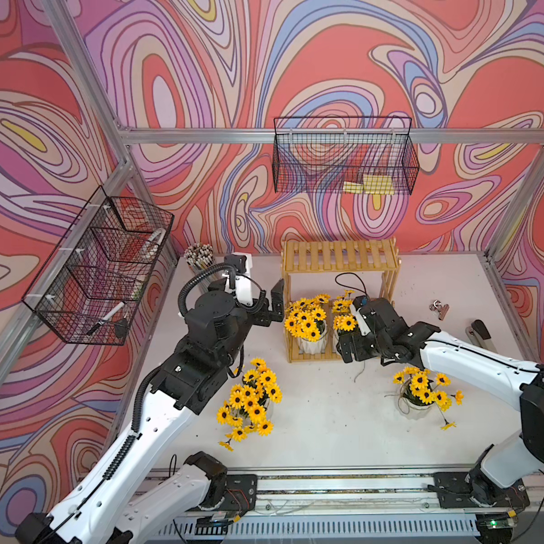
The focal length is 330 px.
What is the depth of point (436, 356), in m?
0.57
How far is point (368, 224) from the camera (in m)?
1.18
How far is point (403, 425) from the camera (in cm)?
85.6
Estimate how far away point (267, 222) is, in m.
1.16
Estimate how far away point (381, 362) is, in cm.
75.4
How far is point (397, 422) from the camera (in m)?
0.85
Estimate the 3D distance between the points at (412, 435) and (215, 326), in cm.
62.4
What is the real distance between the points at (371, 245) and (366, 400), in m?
0.41
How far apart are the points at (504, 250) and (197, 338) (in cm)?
114.0
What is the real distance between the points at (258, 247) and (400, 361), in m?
0.79
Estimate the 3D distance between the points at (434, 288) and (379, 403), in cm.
45.9
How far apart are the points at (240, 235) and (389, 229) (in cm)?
53.9
